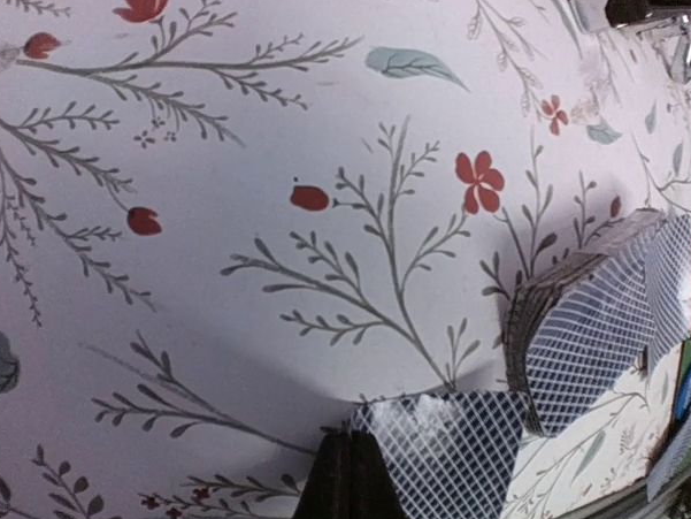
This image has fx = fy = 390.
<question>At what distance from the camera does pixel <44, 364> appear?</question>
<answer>About 6.6 cm from the camera.</answer>
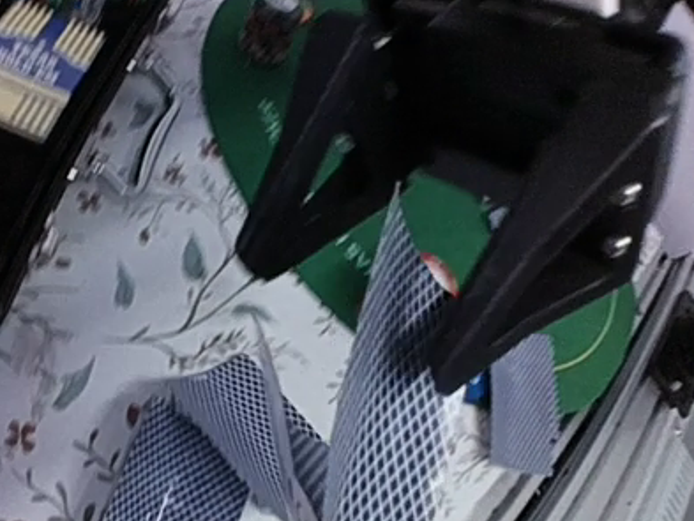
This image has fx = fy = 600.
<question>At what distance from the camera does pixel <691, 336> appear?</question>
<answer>About 55.9 cm from the camera.</answer>
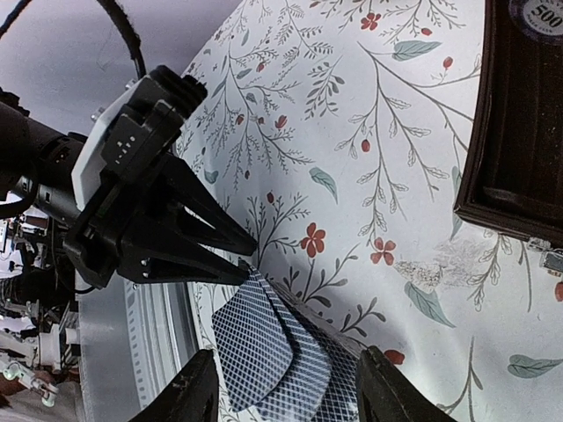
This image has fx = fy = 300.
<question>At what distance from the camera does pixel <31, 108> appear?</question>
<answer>About 40.8 cm from the camera.</answer>
